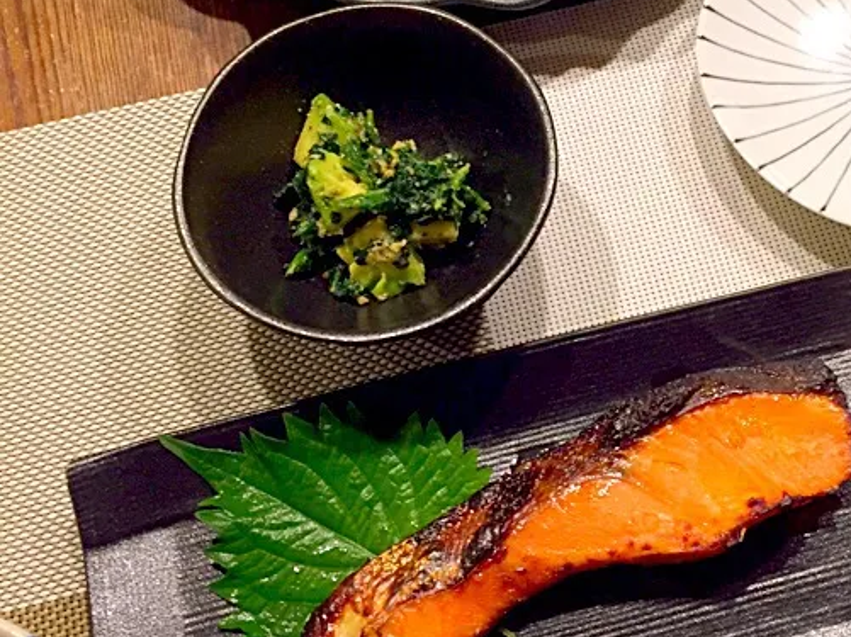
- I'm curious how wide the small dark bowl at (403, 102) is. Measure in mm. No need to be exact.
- Looks like 104 mm.
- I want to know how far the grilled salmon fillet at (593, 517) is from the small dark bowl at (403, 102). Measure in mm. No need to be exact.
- Just about 136 mm.
